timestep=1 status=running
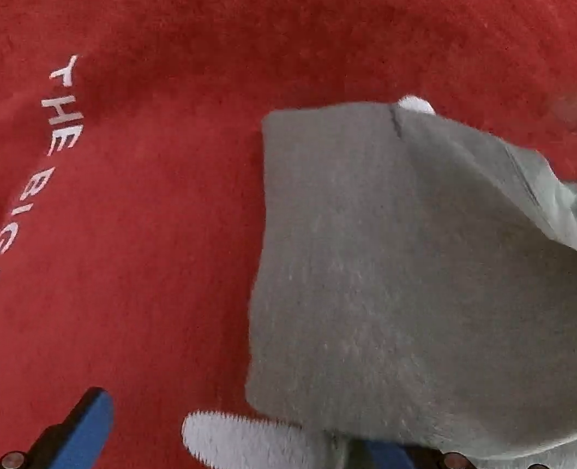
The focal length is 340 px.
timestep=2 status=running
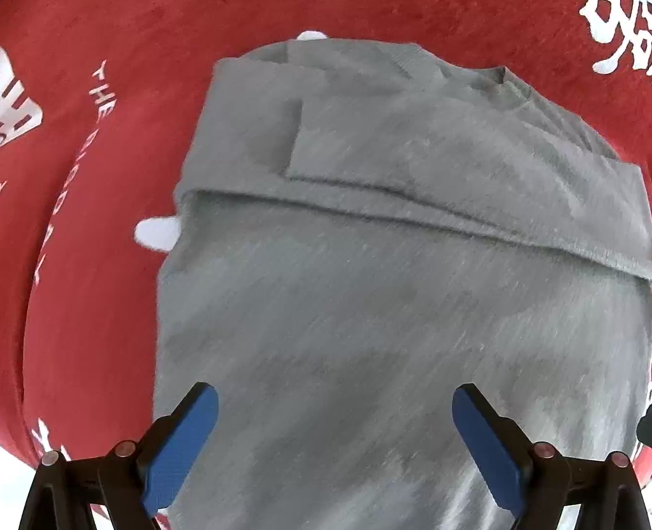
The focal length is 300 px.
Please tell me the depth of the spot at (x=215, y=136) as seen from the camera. Approximately 0.205 meters
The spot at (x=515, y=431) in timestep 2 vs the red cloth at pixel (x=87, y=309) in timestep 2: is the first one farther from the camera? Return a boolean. False
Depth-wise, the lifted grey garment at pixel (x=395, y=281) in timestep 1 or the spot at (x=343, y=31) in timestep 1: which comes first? The lifted grey garment at pixel (x=395, y=281) in timestep 1
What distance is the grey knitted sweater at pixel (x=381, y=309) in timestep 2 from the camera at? Approximately 0.163 meters
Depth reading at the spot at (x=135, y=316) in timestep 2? Approximately 0.178 meters
